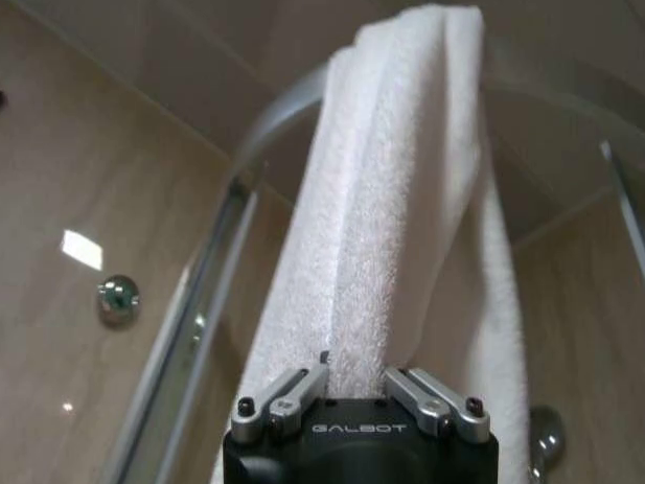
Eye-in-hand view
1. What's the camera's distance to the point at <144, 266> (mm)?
890 mm
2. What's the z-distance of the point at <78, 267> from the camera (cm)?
81.5 cm
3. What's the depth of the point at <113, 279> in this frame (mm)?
826 mm
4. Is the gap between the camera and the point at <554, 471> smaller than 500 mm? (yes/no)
no
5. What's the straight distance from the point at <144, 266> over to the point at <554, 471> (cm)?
104.0 cm
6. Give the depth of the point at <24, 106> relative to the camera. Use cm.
88.1 cm
